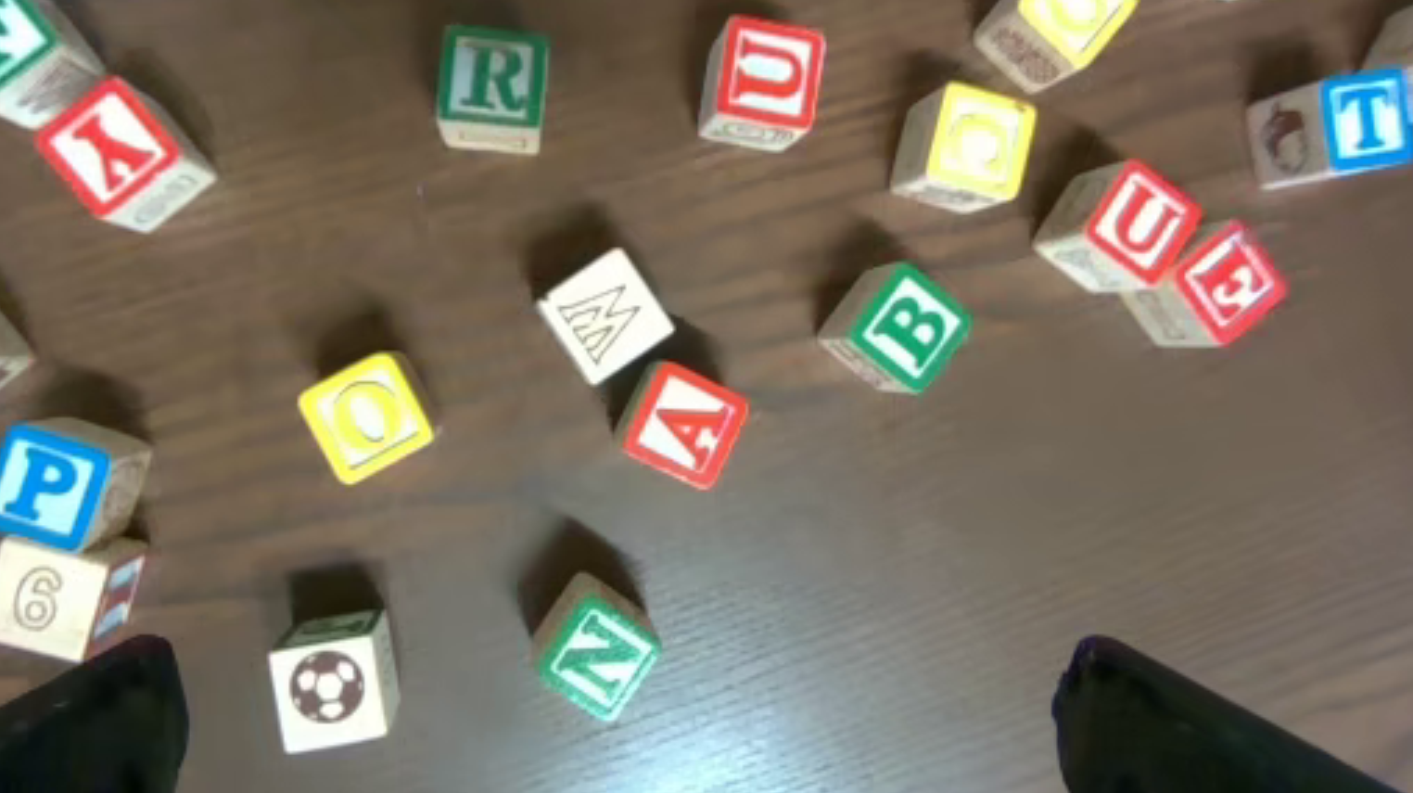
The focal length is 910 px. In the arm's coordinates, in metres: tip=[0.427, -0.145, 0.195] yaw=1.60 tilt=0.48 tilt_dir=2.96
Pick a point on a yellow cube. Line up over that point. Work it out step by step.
Yellow cube: pixel (362, 407)
Going straight down, the gripper lands at: (543, 484)
Offset right in the picture ~ -0.053 m
Offset up in the picture ~ 0.026 m
Picture right, in the arm's axes = (cos(yaw), sin(yaw)) = (cos(1.60), sin(1.60)) = (-0.029, 1.000)
Picture up, in the arm's axes = (-sin(yaw), cos(yaw)) = (-1.000, -0.029)
Move = offset right * picture right + offset up * picture up = -0.053 * (-0.029, 1.000) + 0.026 * (-1.000, -0.029) = (-0.024, -0.054) m
New position = tip + move = (0.427, -0.145) + (-0.024, -0.054) = (0.403, -0.199) m
Distance to move = sqrt((-0.024)**2 + (-0.054)**2) = 0.059 m
Lined up before the move (within 0.02 m)? 0.059 >= 0.02, so no
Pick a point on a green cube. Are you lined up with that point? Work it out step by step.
Green cube: pixel (490, 59)
Going straight down, the gripper lands at: (543, 484)
Offset right in the picture ~ -0.017 m
Offset up in the picture ~ 0.127 m
Picture right, in the arm's axes = (cos(yaw), sin(yaw)) = (cos(1.60), sin(1.60)) = (-0.029, 1.000)
Picture up, in the arm's axes = (-sin(yaw), cos(yaw)) = (-1.000, -0.029)
Move = offset right * picture right + offset up * picture up = -0.017 * (-0.029, 1.000) + 0.127 * (-1.000, -0.029) = (-0.127, -0.021) m
New position = tip + move = (0.427, -0.145) + (-0.127, -0.021) = (0.300, -0.166) m
Distance to move = sqrt((-0.127)**2 + (-0.021)**2) = 0.129 m
Lined up (within 0.02 m)? 0.129 >= 0.02, so no
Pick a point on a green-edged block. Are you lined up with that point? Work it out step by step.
Green-edged block: pixel (913, 326)
Going straight down, the gripper lands at: (543, 484)
Offset right in the picture ~ 0.110 m
Offset up in the picture ~ 0.051 m
Picture right, in the arm's axes = (cos(yaw), sin(yaw)) = (cos(1.60), sin(1.60)) = (-0.029, 1.000)
Picture up, in the arm's axes = (-sin(yaw), cos(yaw)) = (-1.000, -0.029)
Move = offset right * picture right + offset up * picture up = 0.110 * (-0.029, 1.000) + 0.051 * (-1.000, -0.029) = (-0.054, 0.109) m
New position = tip + move = (0.427, -0.145) + (-0.054, 0.109) = (0.373, -0.036) m
Distance to move = sqrt((-0.054)**2 + 0.109**2) = 0.122 m
Lined up (within 0.02 m)? 0.122 >= 0.02, so no
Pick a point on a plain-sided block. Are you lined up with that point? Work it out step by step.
Plain-sided block: pixel (332, 663)
Going straight down, the gripper lands at: (543, 484)
Offset right in the picture ~ -0.061 m
Offset up in the picture ~ -0.048 m
Picture right, in the arm's axes = (cos(yaw), sin(yaw)) = (cos(1.60), sin(1.60)) = (-0.029, 1.000)
Picture up, in the arm's axes = (-sin(yaw), cos(yaw)) = (-1.000, -0.029)
Move = offset right * picture right + offset up * picture up = -0.061 * (-0.029, 1.000) + (-0.048) * (-1.000, -0.029) = (0.050, -0.060) m
New position = tip + move = (0.427, -0.145) + (0.050, -0.060) = (0.477, -0.205) m
Distance to move = sqrt(0.050**2 + (-0.060)**2) = 0.078 m
Lined up (within 0.02 m)? 0.078 >= 0.02, so no
